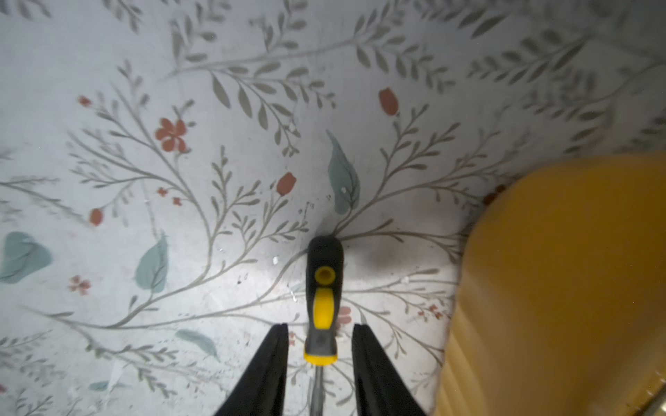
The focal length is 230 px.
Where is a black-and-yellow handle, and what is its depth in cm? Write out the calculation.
Pixel: (324, 249)
Edge pixels: (306, 299), (340, 301)
Apparent size = √((340 − 306)² + (301 − 299)²) = 34 px
Real size ≈ 1.4 cm
Depth = focal length × real size ÷ apparent size = 230 × 1.4 ÷ 34 = 9.5 cm
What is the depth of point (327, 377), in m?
0.13
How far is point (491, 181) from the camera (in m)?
0.10
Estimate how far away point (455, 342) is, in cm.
10.3
